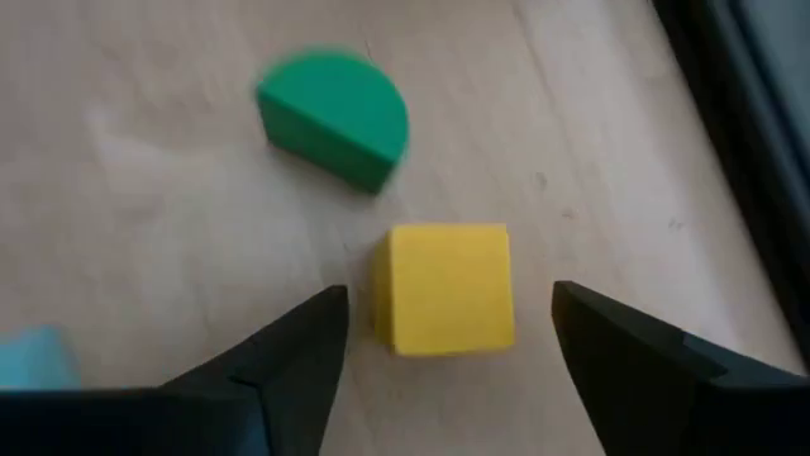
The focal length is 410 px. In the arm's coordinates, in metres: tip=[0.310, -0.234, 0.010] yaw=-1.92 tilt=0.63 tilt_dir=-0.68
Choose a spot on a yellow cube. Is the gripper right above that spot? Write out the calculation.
Yellow cube: at (448, 285)
Where the gripper would land: (446, 300)
Offset right in the image ≈ -0.004 m
Offset up in the image ≈ 0.003 m
Image right, in the arm's axes = (cos(yaw), sin(yaw)) = (cos(-1.92), sin(-1.92)) = (-0.342, -0.940)
Image up, in the arm's axes = (-sin(yaw), cos(yaw)) = (0.940, -0.342)
Move = offset right · image right + offset up · image up = -0.004 · (-0.342, -0.940) + 0.003 · (0.940, -0.342) = (0.004, 0.003) m
Target = tip + move = (0.310, -0.234) + (0.004, 0.003) = (0.314, -0.231) m
Length of the move = √(0.004² + 0.003²) = 0.005 m
Lined up (within 0.02 m)? 0.005 < 0.02, so yes
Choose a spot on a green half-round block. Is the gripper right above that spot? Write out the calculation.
Green half-round block: at (337, 117)
Where the gripper would land: (446, 300)
Offset right in the image ≈ -0.031 m
Offset up in the image ≈ 0.042 m
Image right, in the arm's axes = (cos(yaw), sin(yaw)) = (cos(-1.92), sin(-1.92)) = (-0.342, -0.940)
Image up, in the arm's axes = (-sin(yaw), cos(yaw)) = (0.940, -0.342)
Move = offset right · image right + offset up · image up = -0.031 · (-0.342, -0.940) + 0.042 · (0.940, -0.342) = (0.050, 0.015) m
Target = tip + move = (0.310, -0.234) + (0.050, 0.015) = (0.360, -0.219) m
Length of the move = √(0.050² + 0.015²) = 0.052 m
Lined up (within 0.02 m)? 0.052 ≥ 0.02, so no
